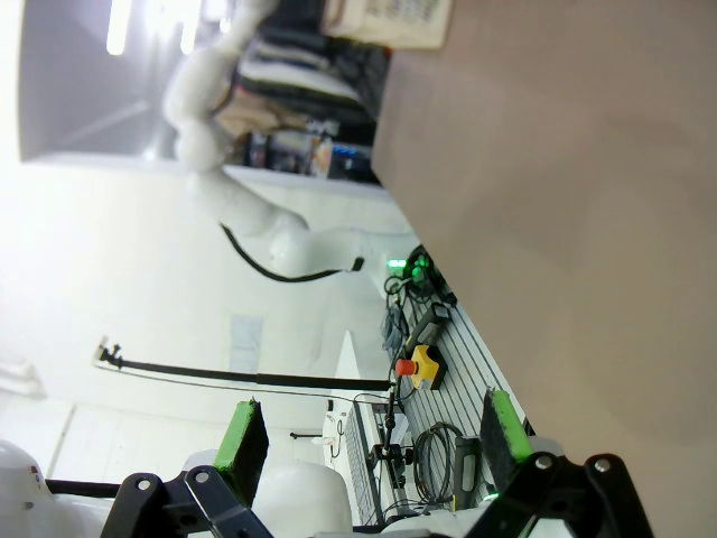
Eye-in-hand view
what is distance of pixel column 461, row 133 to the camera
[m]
0.595 m
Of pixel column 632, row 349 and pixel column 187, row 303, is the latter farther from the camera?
yes
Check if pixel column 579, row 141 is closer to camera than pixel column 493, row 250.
yes
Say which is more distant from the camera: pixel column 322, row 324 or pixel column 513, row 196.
pixel column 322, row 324
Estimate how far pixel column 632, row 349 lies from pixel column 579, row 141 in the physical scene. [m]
0.197 m
